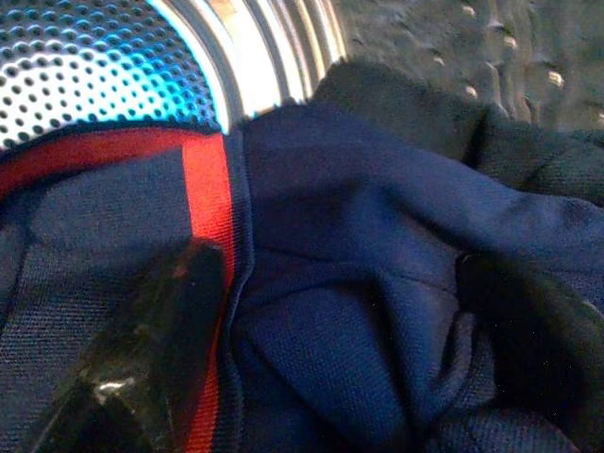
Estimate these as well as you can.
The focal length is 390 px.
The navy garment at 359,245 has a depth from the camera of 3.5in.
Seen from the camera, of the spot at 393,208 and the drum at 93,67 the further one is the drum at 93,67.
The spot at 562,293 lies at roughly 2.8in from the camera.
